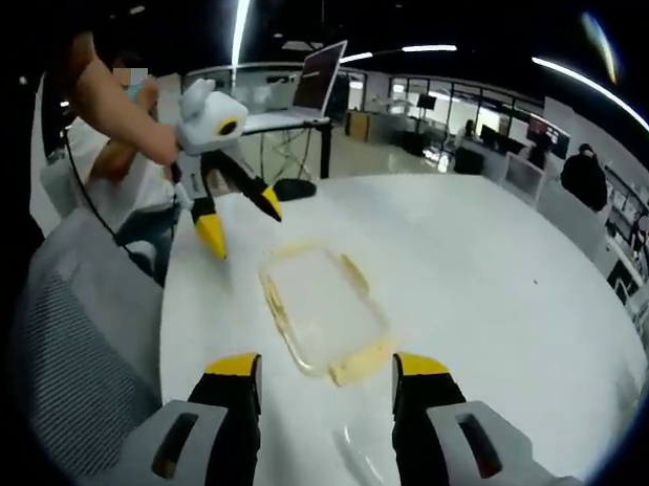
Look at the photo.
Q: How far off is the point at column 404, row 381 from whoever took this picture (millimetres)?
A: 73 mm
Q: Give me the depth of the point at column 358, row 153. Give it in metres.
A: 3.765 m
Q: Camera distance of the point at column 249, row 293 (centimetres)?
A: 25.3 cm
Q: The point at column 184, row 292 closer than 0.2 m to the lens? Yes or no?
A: no
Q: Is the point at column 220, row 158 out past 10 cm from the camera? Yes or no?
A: yes
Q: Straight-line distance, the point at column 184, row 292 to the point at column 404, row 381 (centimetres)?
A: 27.4 cm
